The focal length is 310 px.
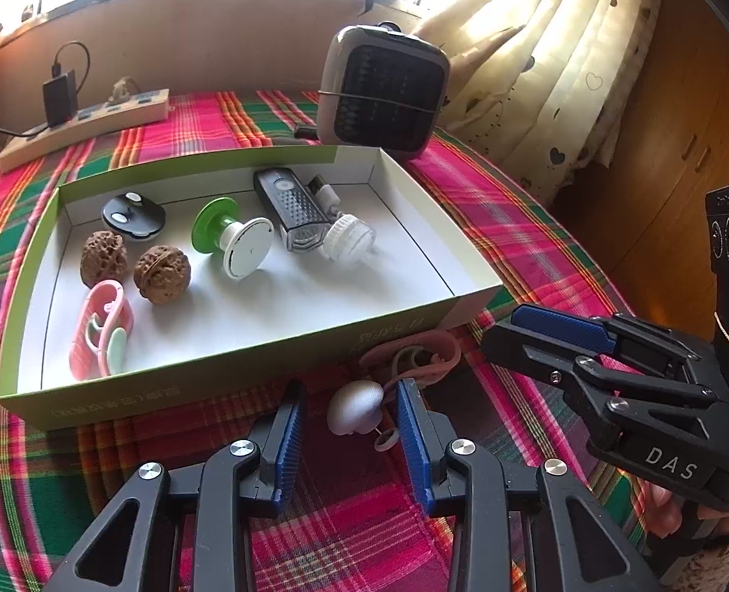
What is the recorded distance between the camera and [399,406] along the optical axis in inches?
4.16

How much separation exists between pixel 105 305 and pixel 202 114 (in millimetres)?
314

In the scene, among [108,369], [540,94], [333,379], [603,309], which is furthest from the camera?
[540,94]

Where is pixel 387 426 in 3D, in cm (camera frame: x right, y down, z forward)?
(1.0, 5.6, 12.6)

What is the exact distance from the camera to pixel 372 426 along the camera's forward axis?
112 millimetres

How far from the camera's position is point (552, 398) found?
163 millimetres

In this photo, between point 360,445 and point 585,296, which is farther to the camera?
point 585,296

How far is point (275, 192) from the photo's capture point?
0.17m

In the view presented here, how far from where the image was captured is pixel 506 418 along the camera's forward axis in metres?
0.14

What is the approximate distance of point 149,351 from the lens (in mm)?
114

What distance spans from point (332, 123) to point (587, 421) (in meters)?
0.28

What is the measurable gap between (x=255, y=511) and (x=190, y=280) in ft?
0.40

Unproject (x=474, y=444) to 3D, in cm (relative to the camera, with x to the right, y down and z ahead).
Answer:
(3.1, 4.1, 7.7)

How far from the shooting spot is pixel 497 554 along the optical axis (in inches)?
1.59

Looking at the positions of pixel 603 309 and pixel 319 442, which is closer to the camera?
pixel 319 442

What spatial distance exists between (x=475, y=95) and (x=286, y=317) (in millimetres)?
631

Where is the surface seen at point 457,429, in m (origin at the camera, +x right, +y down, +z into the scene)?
(0.045, 0.063, 0.135)

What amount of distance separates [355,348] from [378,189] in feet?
0.50

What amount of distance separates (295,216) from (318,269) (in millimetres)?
32

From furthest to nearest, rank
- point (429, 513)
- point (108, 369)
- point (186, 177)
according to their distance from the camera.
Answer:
point (186, 177)
point (108, 369)
point (429, 513)

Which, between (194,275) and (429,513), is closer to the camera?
(429,513)

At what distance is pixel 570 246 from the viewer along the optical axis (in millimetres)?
318

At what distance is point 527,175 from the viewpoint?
0.77 m
